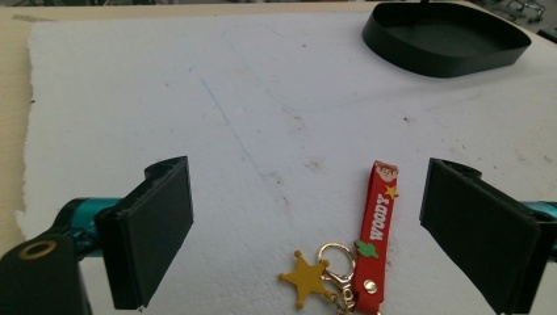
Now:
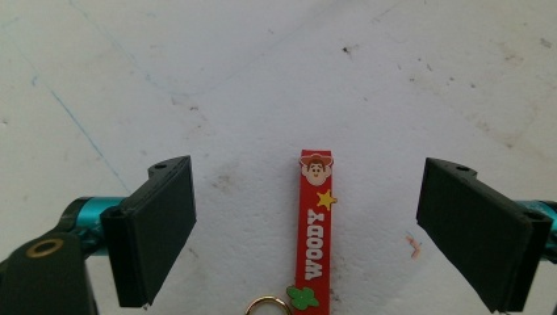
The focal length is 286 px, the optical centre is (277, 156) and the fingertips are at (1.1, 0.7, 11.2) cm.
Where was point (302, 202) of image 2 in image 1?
[375, 188]
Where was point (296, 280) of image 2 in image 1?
[362, 237]
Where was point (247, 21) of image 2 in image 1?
[340, 83]
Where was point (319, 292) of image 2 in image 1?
[379, 249]
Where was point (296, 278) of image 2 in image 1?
[362, 237]
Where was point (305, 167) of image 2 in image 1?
[378, 169]
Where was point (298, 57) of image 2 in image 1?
[373, 113]
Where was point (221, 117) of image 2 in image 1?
[316, 129]
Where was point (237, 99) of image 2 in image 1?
[328, 122]
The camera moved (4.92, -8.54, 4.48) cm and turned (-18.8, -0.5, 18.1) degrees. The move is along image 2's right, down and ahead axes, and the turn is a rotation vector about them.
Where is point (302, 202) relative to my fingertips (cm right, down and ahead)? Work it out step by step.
In image 1: (375, 188)
Lens distortion: small
With the camera's turn undone = (375, 188) rotated by (18.8, 0.5, -18.1) degrees = (371, 60)
Shift in y = 60 - 202 = -142 px
Pixels from centre = 60 - 156 = -96 px
Depth = (focal length * move down - pixels from centre * move ahead) / shift = (286 * (-8.54) - (-96) * 4.48) / (-142) = (-2442.44 - (-430.08)) / (-142) = -2012.36 / (-142) = 14.2 cm
Right of the camera = (x - centre x) * depth / focal length = (302 - 277) * 14.2 / 286 = 1.2 cm
Down from the camera = (y - centre y) * depth / focal length = (202 - 156) * 14.2 / 286 = 2.3 cm
Offset = (right, down, depth) - fingertips = (1.2, 2.3, 14.2) - (1.1, 0.7, 11.2) = (0.1, 1.6, 3.0) cm
Would the fingertips close on that exact spot? no
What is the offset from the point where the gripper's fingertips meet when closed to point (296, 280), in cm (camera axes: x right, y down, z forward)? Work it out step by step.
In image 1: (362, 237)
Lens distortion: small
With the camera's turn undone = (362, 237) rotated by (18.8, 0.5, -18.1) degrees = (369, 113)
Shift in y = 113 - 280 = -167 px
Pixels from centre = 113 - 156 = -43 px
Depth = (focal length * move down - pixels from centre * move ahead) / shift = (286 * (-8.54) - (-43) * 4.48) / (-167) = (-2442.44 - (-192.64)) / (-167) = -2249.8 / (-167) = 13.5 cm
Right of the camera = (x - centre x) * depth / focal length = (296 - 277) * 13.5 / 286 = 0.9 cm
Down from the camera = (y - centre y) * depth / focal length = (280 - 156) * 13.5 / 286 = 5.9 cm
Offset = (right, down, depth) - fingertips = (0.9, 5.9, 13.5) - (1.1, 0.7, 11.2) = (-0.2, 5.2, 2.3) cm
Would the fingertips close on that exact spot? no
